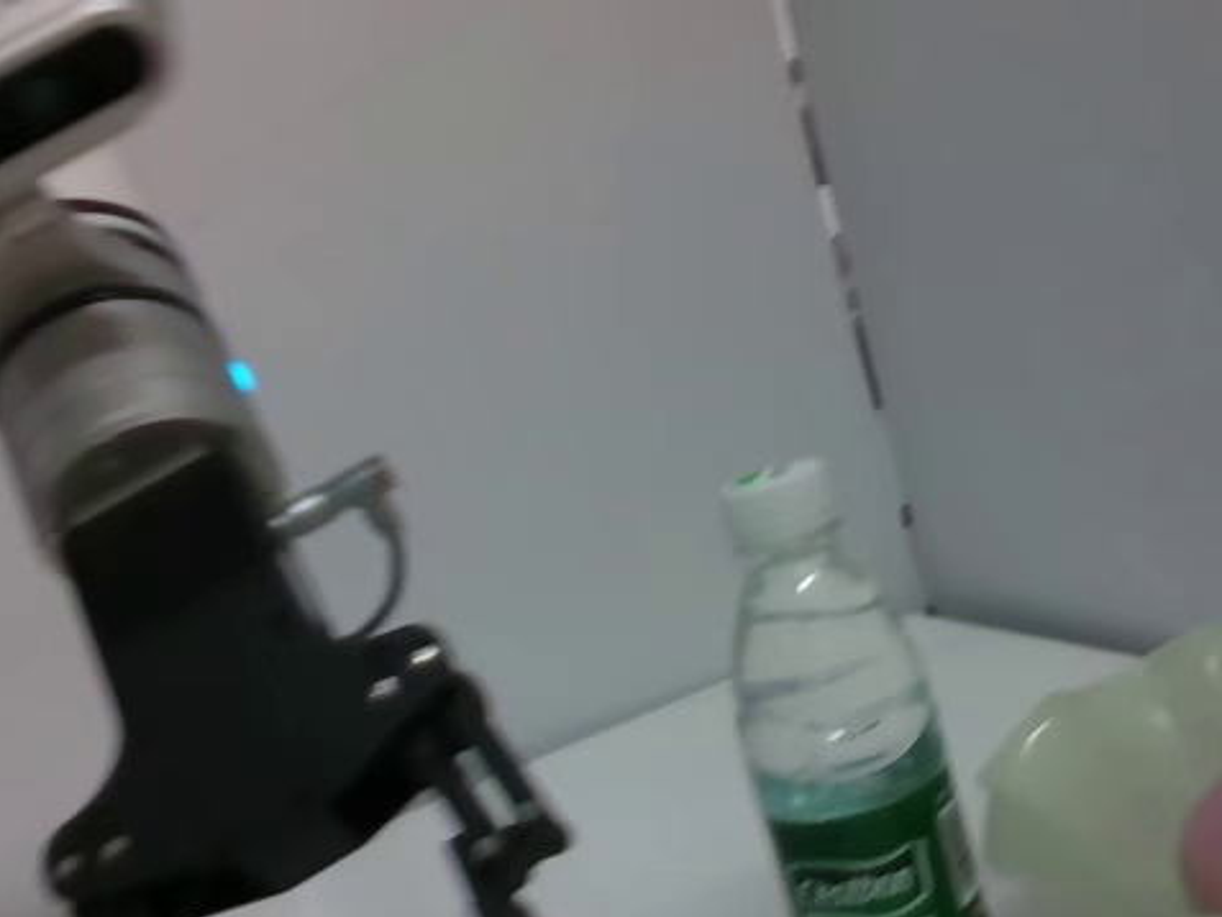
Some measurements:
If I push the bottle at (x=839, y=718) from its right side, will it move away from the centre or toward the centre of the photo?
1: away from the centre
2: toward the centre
2
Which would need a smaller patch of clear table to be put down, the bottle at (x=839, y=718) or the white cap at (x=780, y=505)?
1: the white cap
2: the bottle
1
